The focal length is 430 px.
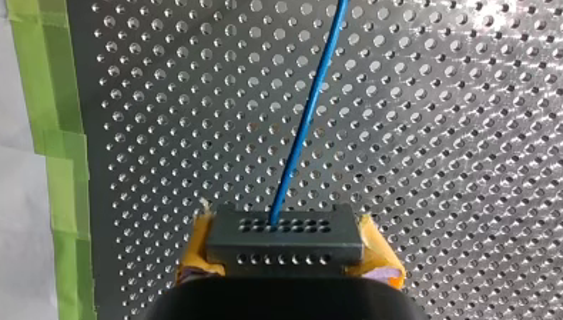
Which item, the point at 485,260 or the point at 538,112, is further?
the point at 485,260

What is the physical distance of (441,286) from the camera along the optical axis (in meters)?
0.431

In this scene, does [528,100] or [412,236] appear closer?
[528,100]

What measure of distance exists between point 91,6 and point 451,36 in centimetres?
28.8

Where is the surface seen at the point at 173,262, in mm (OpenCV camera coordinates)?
(-112, 105, 439)

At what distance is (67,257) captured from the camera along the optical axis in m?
0.446

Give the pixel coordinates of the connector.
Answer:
(285, 239)

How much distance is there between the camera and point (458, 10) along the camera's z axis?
33.5 cm

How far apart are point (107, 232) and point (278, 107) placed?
21.7 centimetres

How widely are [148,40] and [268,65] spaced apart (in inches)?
3.97

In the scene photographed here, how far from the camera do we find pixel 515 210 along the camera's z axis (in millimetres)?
395

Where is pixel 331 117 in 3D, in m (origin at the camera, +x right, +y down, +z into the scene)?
(0.043, -0.036, 0.373)

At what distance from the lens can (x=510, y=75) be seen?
0.351 meters

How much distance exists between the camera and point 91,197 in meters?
0.417

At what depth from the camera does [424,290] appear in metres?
0.434

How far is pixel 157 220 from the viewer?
1.386 feet

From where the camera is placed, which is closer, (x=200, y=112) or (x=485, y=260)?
(x=200, y=112)

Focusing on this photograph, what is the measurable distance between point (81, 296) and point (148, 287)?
3.04 inches
